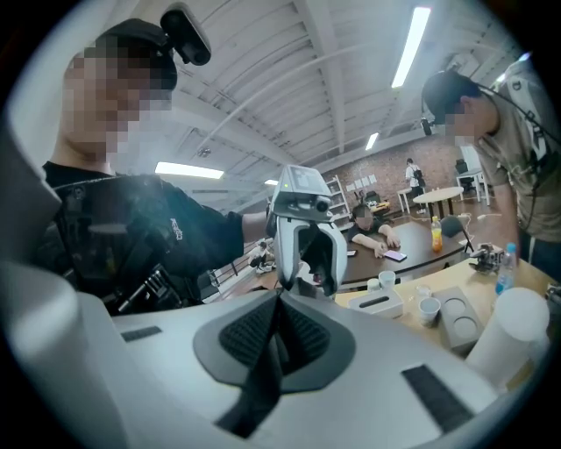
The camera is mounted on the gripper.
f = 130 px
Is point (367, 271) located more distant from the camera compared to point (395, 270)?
Yes.
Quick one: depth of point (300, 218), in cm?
20.5
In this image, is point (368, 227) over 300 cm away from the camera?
No.
